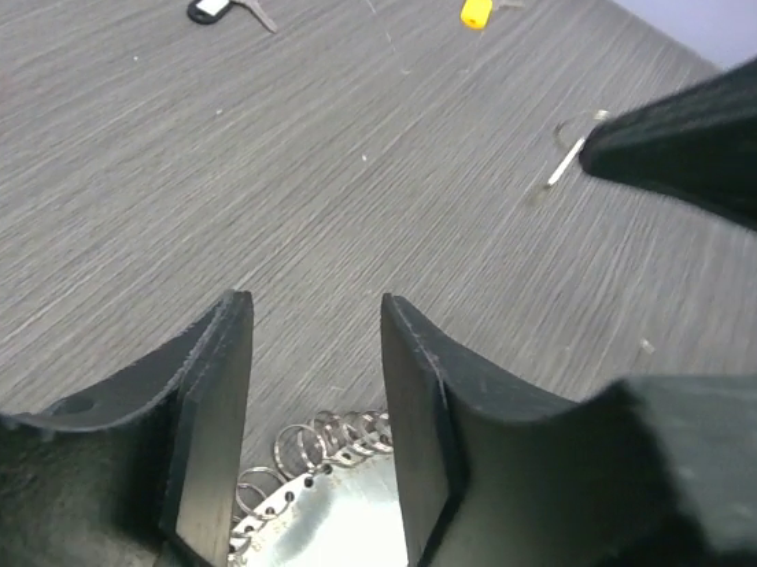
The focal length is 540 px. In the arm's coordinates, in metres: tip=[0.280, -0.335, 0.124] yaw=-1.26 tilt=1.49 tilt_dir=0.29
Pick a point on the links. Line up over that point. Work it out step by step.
Links: at (325, 441)
Going straight down, the gripper lands at: (264, 417)
Error right in the image ~ 0.027 m
Error up in the image ~ -0.008 m
Image right, in the arm's axes = (cos(yaw), sin(yaw)) = (cos(-1.26), sin(-1.26)) = (0.306, -0.952)
Image up, in the arm's axes = (-sin(yaw), cos(yaw)) = (0.952, 0.306)
Move = error right * image right + error up * image up = 0.027 * (0.306, -0.952) + (-0.008) * (0.952, 0.306) = (0.001, -0.028) m
Target = tip + move = (0.280, -0.335) + (0.001, -0.028) = (0.281, -0.363) m
Length of the move = sqrt(0.001**2 + (-0.028)**2) = 0.028 m
Lined up before moving (within 0.02 m)? 0.028 >= 0.02, so no
